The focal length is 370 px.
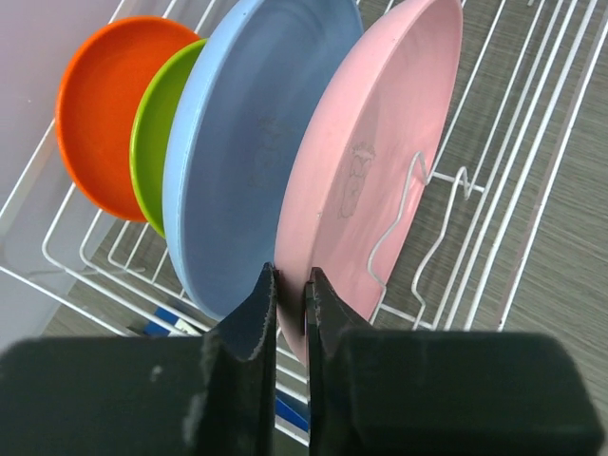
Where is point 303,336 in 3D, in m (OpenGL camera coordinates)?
(-0.001, -0.039, -0.136)

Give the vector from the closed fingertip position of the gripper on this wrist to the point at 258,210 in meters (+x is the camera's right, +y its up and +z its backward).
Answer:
(-0.022, 0.029, -0.057)

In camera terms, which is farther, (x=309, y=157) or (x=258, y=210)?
(x=258, y=210)

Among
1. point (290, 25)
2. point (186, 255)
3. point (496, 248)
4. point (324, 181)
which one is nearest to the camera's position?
point (324, 181)

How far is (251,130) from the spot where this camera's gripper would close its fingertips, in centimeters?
8.2

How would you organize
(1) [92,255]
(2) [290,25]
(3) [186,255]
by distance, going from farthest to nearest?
(1) [92,255]
(2) [290,25]
(3) [186,255]

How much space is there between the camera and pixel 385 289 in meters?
0.282

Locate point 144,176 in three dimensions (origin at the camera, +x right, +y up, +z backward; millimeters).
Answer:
(-95, 32, -220)

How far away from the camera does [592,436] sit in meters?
0.030

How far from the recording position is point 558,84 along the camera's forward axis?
29.7 centimetres

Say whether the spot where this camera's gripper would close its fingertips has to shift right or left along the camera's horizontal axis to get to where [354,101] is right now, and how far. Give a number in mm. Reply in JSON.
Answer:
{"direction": "right", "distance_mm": 19}

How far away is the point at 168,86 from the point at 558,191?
0.953 feet

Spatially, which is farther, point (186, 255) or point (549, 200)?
point (549, 200)

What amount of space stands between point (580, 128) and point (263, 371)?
33.4cm

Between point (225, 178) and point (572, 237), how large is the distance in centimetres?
26.1

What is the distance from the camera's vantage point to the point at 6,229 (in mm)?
292

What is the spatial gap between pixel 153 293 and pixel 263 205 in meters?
0.184

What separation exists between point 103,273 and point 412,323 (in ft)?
0.921

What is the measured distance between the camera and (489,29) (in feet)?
1.075

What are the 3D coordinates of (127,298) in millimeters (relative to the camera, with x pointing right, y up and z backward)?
(-162, -63, -339)

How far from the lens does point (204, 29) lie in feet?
1.183

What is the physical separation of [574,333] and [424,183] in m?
0.152

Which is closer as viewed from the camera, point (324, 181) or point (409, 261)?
point (324, 181)

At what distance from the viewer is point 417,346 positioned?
0.113 feet

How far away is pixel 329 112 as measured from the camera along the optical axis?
0.118 m

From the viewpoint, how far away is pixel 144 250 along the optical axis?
34.7cm

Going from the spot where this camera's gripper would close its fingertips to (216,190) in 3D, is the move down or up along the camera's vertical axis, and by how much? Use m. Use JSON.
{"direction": "up", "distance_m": 0.037}
